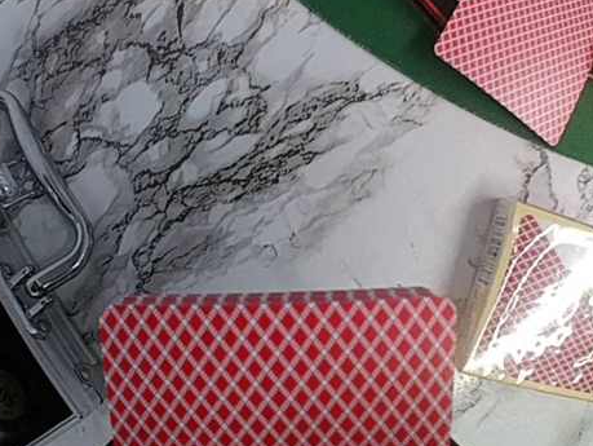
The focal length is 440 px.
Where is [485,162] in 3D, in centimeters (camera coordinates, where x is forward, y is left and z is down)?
(15.7, -7.3, -2.3)

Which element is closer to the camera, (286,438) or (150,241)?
(286,438)

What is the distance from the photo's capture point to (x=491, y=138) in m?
0.156

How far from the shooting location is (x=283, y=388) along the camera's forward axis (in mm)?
69

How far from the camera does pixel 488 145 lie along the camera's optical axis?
0.157 meters

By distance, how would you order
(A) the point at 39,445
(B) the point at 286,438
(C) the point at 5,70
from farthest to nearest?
(C) the point at 5,70, (A) the point at 39,445, (B) the point at 286,438

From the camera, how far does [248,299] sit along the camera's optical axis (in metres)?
0.073

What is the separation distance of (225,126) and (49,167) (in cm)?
8.1

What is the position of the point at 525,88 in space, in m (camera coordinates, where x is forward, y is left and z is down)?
(0.147, -0.088, -0.051)

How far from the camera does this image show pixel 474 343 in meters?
0.143

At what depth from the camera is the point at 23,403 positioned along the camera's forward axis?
0.163m

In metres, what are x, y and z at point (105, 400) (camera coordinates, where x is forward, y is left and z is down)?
(0.165, 0.082, 0.077)

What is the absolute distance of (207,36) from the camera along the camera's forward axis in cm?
16.5

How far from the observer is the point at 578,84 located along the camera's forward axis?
0.483 feet

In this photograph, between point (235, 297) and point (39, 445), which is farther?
point (39, 445)

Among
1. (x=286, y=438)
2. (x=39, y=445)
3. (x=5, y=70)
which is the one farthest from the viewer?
(x=5, y=70)

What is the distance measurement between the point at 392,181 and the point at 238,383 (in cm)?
11.2

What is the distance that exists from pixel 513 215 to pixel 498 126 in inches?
1.51

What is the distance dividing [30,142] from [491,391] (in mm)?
228

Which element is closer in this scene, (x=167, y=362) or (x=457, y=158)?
(x=167, y=362)

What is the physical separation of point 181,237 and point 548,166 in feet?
0.497

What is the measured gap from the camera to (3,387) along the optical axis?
161 millimetres

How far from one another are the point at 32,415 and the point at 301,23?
20.0 cm
